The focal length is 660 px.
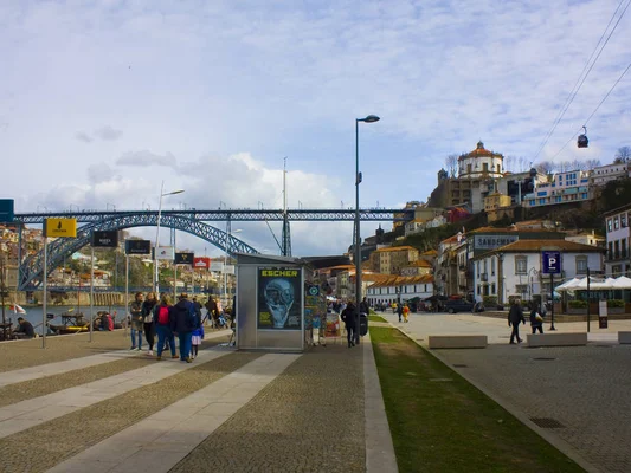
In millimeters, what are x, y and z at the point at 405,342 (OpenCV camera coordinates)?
(3583, 4222, 26177)

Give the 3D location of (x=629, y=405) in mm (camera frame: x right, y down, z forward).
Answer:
(4991, 2685, 10447)

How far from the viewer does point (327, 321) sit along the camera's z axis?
1023 inches

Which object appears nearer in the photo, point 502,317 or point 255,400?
point 255,400

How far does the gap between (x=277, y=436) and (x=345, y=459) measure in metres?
1.20

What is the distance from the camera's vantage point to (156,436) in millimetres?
7454

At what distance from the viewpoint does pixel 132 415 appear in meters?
8.75

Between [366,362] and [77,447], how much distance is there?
34.8 ft

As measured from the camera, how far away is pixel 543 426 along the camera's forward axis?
889cm

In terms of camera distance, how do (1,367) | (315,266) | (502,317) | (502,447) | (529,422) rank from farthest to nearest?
(502,317) → (315,266) → (1,367) → (529,422) → (502,447)

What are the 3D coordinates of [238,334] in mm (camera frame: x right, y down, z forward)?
(-2243, 2849, 19178)

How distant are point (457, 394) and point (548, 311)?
135 ft

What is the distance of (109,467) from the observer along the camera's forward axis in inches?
240

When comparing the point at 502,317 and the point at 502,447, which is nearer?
the point at 502,447

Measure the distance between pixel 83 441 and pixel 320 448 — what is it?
2.57 m

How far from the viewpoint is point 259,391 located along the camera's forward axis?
1126cm

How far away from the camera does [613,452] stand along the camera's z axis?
7.41 metres

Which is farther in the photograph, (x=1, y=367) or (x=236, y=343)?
(x=236, y=343)

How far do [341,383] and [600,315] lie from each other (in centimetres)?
2279

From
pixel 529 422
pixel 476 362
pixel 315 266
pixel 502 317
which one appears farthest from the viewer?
pixel 502 317

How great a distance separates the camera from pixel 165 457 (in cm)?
655

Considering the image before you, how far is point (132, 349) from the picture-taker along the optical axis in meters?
18.8

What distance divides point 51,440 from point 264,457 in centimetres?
241
